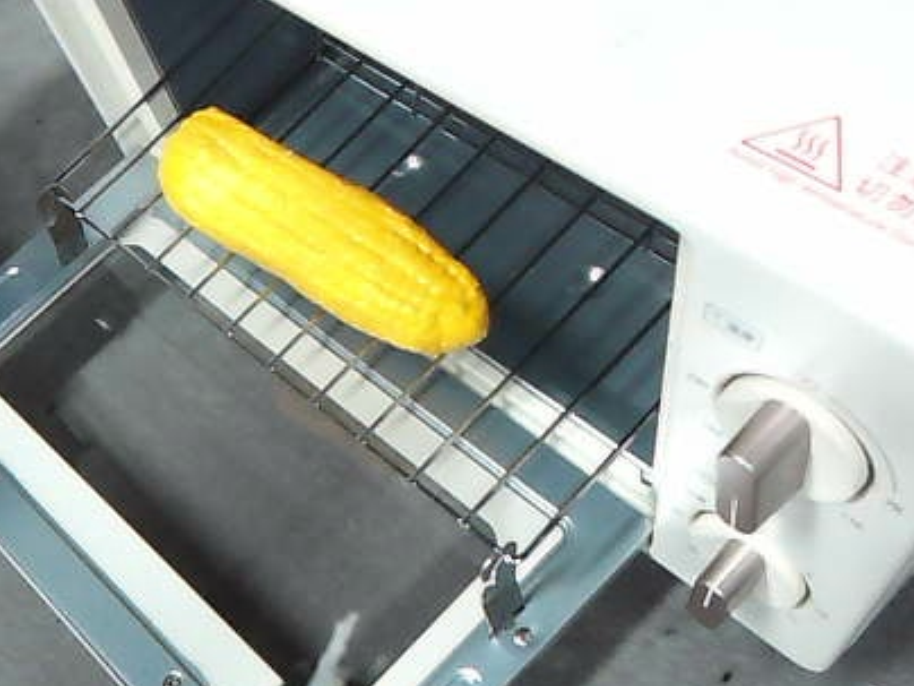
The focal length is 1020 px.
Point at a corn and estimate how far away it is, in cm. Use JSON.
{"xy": [320, 229], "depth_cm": 33.9}
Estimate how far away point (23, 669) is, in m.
0.422
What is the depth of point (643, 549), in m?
0.356
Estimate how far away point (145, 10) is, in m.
0.408
